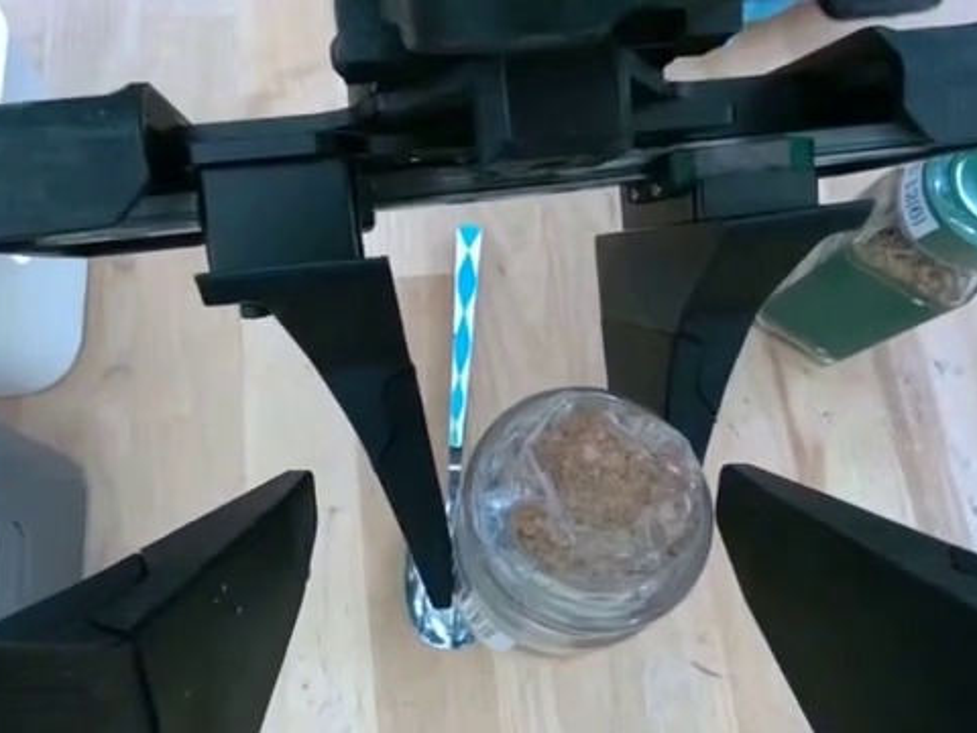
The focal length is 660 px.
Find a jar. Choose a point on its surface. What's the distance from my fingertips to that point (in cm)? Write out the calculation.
Where the fingertips would meet: pixel (512, 488), depth: about 11.0 cm
Jar: pixel (971, 206), depth: about 19.7 cm
Ahead = object depth - fingertip depth = 19.7 - 11.0 = 8.7 cm
Right of the fingertips: about 14.7 cm
Down from the fingertips: about -6.9 cm
Distance = sqrt(ahead^2 + right^2 + down^2) = sqrt(8.7^2 + 14.7^2 + (-6.9)^2) = 18.4 cm
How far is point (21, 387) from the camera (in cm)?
26.6
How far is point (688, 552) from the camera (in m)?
0.095
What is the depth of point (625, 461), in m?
0.100
